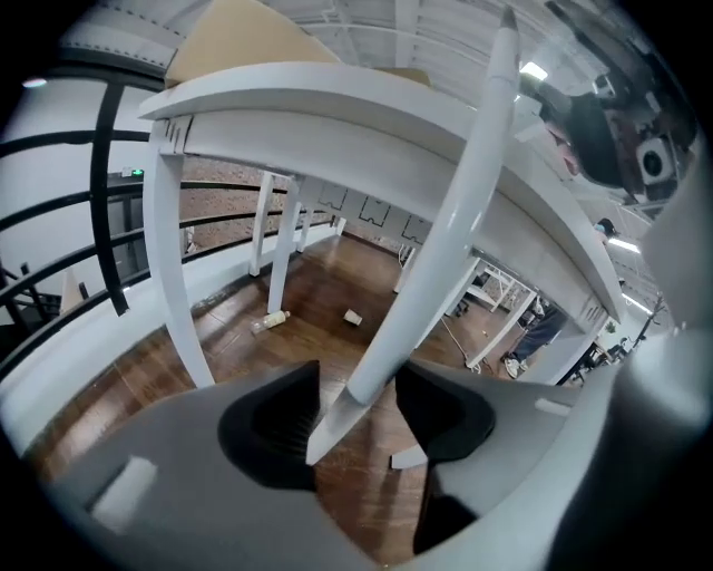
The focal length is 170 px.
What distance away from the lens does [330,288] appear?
1335mm

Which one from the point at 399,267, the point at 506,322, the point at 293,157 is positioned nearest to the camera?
the point at 293,157

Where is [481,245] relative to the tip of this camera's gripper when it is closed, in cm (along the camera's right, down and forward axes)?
(9.5, -8.1, 1.0)

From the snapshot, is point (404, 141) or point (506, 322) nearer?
point (404, 141)

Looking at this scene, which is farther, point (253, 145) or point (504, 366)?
point (504, 366)

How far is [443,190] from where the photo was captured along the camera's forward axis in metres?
0.10

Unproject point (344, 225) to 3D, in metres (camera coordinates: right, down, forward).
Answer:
(-0.241, -0.997, 3.040)

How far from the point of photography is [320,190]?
1.467 ft

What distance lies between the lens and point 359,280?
5.458ft

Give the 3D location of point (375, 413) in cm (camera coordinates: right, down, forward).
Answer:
(7.6, 55.9, 59.1)

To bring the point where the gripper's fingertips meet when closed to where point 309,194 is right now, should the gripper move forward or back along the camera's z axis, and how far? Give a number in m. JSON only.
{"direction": "forward", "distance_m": 0.346}

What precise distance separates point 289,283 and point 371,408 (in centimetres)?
94.4

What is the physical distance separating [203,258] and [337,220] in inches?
94.00

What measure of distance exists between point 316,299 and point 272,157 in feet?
3.52

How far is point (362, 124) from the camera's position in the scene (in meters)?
0.09

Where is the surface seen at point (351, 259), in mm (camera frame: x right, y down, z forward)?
(-80, -257, 2129)

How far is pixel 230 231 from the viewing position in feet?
11.26

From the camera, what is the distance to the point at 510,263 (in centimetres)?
12.1

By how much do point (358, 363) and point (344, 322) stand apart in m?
0.29

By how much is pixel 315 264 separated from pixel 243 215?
0.80 m

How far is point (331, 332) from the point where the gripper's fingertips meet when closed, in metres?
0.86

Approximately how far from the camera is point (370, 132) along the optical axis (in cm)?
9.2

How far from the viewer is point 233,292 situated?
2.854 ft

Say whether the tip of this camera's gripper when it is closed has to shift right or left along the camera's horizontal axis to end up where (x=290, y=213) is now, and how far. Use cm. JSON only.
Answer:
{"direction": "left", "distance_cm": 28.2}

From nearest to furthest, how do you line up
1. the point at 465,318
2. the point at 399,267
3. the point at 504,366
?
the point at 504,366, the point at 465,318, the point at 399,267

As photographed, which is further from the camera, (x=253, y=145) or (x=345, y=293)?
(x=345, y=293)

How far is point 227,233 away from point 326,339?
166.86 inches
